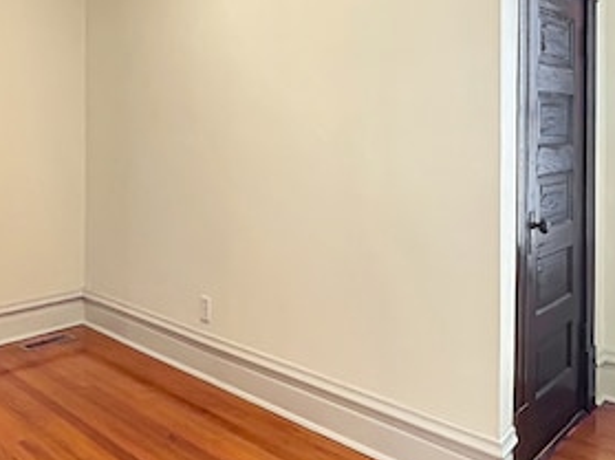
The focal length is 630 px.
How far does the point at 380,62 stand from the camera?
2302mm

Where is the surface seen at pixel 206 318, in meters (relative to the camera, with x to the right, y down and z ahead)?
(-0.49, 0.42, 3.25)

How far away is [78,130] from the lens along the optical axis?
400 cm

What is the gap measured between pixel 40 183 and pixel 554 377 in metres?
3.04

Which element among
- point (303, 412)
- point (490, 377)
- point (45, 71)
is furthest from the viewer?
point (45, 71)

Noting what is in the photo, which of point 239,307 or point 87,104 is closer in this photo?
point 239,307

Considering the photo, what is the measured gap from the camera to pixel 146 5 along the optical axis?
343 cm

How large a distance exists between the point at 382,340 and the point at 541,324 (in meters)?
0.61

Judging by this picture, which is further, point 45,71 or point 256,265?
point 45,71

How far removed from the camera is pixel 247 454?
2.55 m

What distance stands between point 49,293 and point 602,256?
3142mm

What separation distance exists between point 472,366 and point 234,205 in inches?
53.8

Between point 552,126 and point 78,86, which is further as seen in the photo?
point 78,86

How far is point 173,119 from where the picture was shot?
3.32 m

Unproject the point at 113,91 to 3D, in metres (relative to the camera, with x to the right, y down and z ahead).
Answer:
(-1.14, -0.84, 3.74)

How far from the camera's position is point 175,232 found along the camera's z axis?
339 centimetres

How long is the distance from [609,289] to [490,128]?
138 cm

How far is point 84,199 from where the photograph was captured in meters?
4.06

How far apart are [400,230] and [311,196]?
1.52 feet

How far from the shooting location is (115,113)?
374cm

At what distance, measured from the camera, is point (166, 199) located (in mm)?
3420

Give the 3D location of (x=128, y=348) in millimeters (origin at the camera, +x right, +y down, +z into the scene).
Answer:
(-991, 645, 3710)

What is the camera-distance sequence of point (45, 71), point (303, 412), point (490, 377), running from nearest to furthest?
point (490, 377), point (303, 412), point (45, 71)
